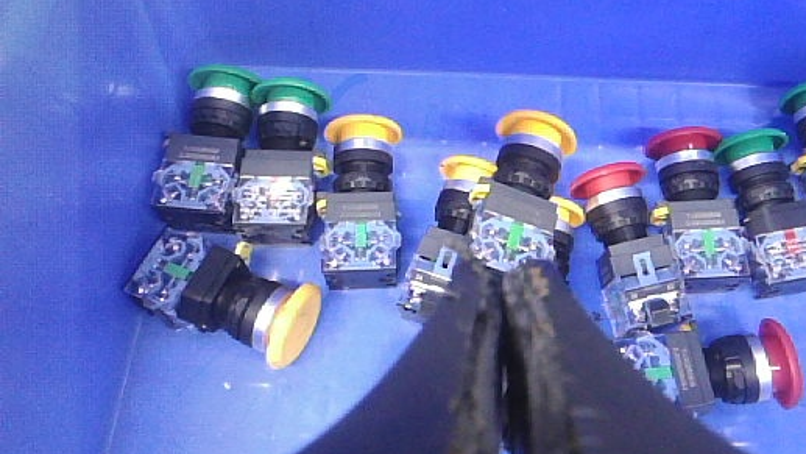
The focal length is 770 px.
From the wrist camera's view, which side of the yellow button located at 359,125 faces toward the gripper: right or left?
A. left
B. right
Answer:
B
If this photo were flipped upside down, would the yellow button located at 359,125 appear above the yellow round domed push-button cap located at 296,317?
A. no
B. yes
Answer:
A
